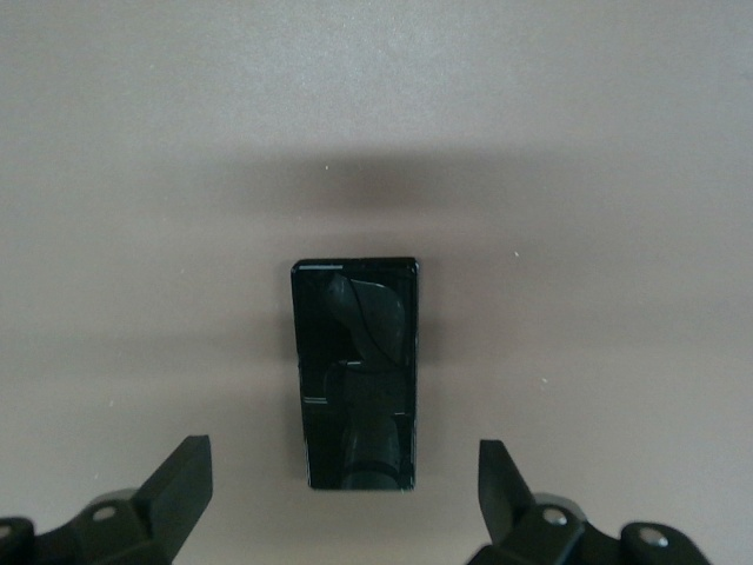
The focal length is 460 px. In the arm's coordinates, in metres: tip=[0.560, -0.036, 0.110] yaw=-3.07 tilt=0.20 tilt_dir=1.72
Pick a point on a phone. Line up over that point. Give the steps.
Phone: at (357, 372)
Where the gripper would land: (355, 333)
Offset right in the picture ≈ 0.000 m
Offset up in the picture ≈ -0.026 m
Picture right, in the arm's axes = (cos(yaw), sin(yaw)) = (cos(-3.07), sin(-3.07)) = (-0.997, -0.072)
Picture up, in the arm's axes = (-sin(yaw), cos(yaw)) = (0.072, -0.997)
Move = offset right * picture right + offset up * picture up = 0.000 * (-0.997, -0.072) + (-0.026) * (0.072, -0.997) = (-0.002, 0.026) m
Goal = tip + move = (0.560, -0.036) + (-0.002, 0.026) = (0.558, -0.010) m
Length of the move = sqrt((-0.002)^2 + 0.026^2) = 0.026 m
Already lined up (within 0.02 m)? 0.026 >= 0.02, so no
